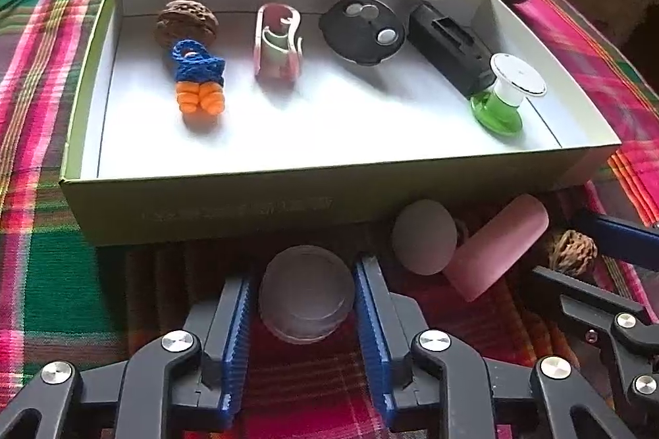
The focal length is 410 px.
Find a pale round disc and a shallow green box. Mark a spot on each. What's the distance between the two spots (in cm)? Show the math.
Pale round disc: pixel (423, 245), depth ≈ 12.8 cm
Shallow green box: pixel (236, 204), depth ≈ 11.9 cm
Gap in the image plane ≈ 6.2 cm
Depth gap = 12.8 - 11.9 = 0.9 cm
Straight-line distance = √(gap in the image plane² + depth gap²) = √(6.2² + 0.9²) = 6.3 cm
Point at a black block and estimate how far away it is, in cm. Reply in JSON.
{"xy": [449, 46], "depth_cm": 21.3}
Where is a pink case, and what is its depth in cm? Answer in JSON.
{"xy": [496, 245], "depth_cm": 12.7}
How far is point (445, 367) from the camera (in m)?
0.069
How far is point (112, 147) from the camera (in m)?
0.148
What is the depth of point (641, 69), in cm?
75.7
